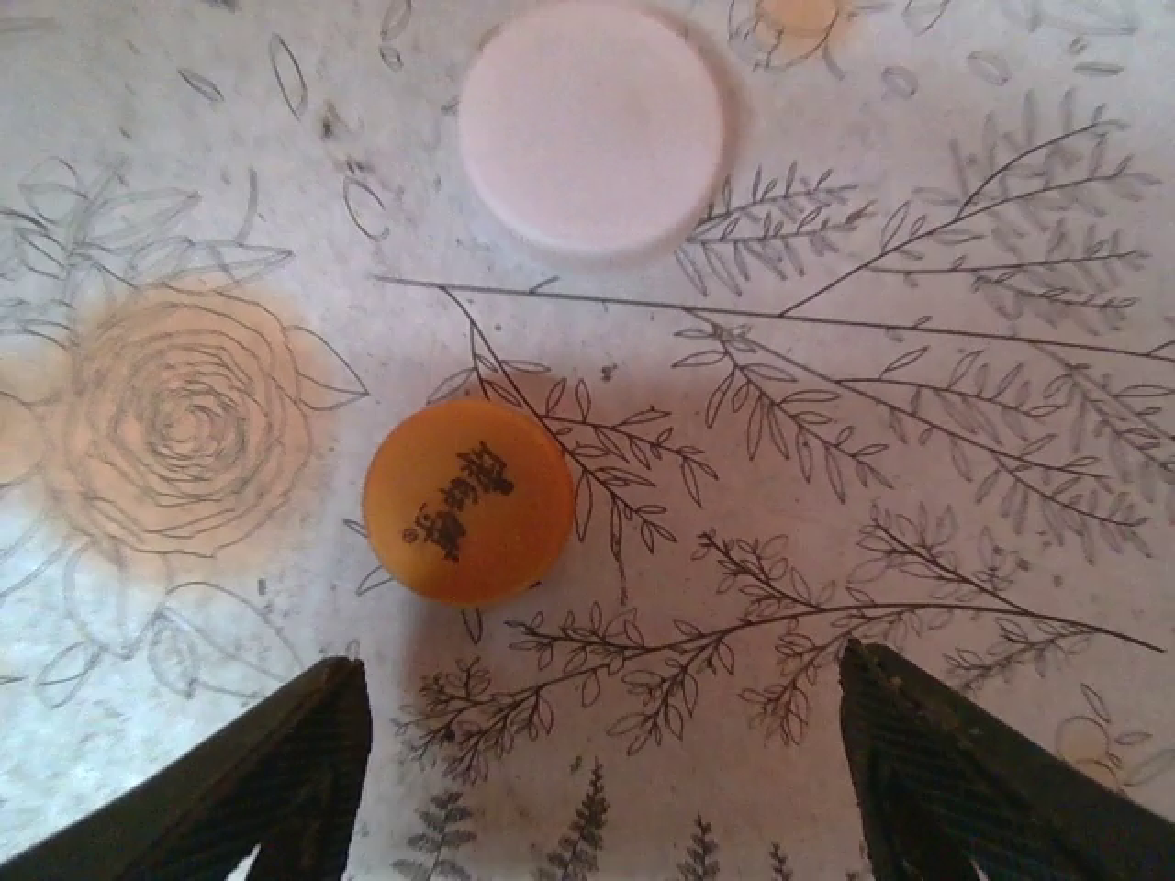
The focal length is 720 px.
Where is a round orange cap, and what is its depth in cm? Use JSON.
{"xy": [470, 507], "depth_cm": 9.8}
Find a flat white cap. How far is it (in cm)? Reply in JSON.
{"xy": [590, 123], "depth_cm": 10.3}
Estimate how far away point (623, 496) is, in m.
0.11
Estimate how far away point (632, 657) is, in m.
0.11
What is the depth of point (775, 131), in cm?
11.6
